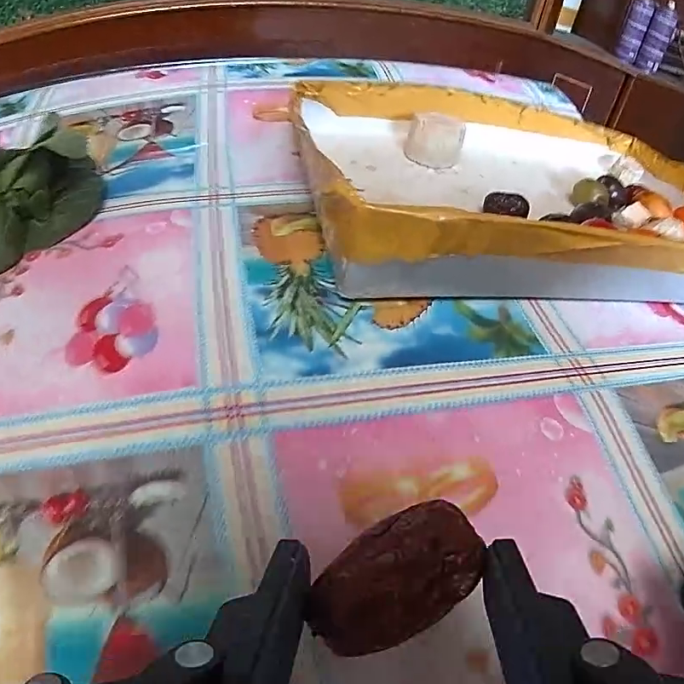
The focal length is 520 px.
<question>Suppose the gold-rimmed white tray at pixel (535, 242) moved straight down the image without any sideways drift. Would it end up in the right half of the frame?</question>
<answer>yes</answer>
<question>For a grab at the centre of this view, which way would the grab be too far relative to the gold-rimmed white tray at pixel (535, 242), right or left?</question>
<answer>left</answer>
